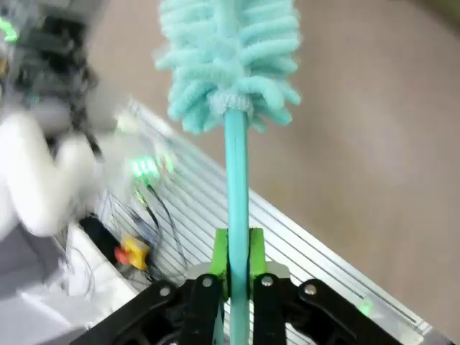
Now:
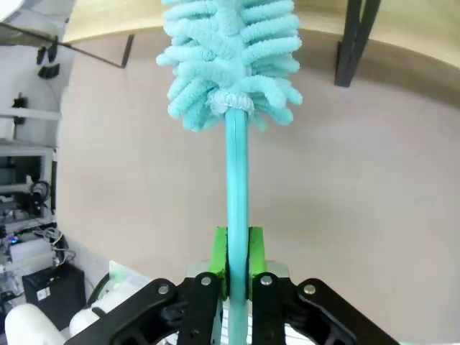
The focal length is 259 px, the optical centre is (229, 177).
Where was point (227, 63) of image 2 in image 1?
moved
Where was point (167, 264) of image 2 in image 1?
hidden
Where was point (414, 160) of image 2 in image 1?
[435, 85]
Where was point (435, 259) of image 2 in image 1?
[432, 196]
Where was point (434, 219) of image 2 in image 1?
[441, 152]
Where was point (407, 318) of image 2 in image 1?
[384, 252]
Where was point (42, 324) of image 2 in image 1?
[36, 137]
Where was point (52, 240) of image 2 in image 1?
[74, 111]
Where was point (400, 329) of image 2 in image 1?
[374, 262]
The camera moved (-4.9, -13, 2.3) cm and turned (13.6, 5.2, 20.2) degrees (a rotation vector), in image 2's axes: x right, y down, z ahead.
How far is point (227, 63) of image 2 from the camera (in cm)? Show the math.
In image 1: it moved, so can't triangulate
Depth ≈ 10.5 cm
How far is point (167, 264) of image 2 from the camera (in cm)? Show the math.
In image 1: hidden, so can't triangulate
Depth ≈ 45.5 cm
